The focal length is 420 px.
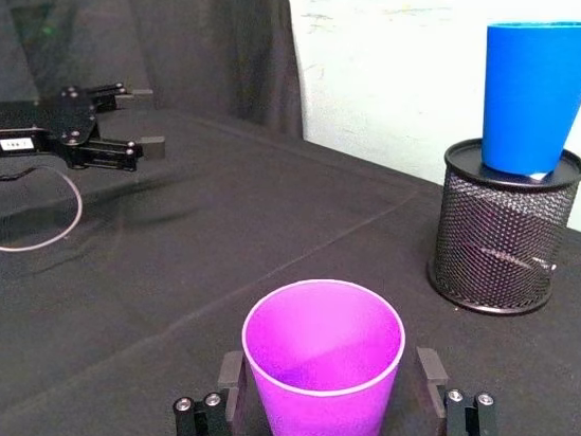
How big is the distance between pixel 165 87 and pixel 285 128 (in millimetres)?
304

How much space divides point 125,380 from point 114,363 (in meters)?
0.018

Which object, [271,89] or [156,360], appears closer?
[156,360]

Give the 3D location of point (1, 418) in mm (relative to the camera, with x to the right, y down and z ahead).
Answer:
(-160, 111, 229)

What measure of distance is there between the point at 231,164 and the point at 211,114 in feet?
0.881

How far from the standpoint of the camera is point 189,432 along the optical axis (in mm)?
128

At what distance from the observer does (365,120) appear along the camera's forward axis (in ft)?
2.931

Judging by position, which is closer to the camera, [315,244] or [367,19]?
[315,244]

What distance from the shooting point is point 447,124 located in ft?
2.419

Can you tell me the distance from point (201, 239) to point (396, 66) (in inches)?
22.62

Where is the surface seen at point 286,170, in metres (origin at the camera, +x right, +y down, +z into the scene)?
(-0.005, -0.059, 0.529)

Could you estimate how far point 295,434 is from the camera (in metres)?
0.141

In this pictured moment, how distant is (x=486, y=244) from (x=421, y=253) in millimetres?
94

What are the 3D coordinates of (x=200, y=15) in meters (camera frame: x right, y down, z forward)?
(-0.175, -0.395, 0.823)

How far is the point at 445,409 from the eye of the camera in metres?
0.134

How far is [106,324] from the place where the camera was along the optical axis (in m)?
0.292

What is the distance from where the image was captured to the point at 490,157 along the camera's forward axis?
0.258 meters

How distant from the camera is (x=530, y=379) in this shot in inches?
9.11

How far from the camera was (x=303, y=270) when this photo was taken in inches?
13.33

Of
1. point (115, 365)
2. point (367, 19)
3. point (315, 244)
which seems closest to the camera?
point (115, 365)

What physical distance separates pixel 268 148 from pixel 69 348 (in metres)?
0.397

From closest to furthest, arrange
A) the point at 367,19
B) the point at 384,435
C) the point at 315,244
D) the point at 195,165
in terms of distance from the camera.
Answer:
1. the point at 384,435
2. the point at 315,244
3. the point at 195,165
4. the point at 367,19

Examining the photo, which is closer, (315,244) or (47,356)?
(47,356)
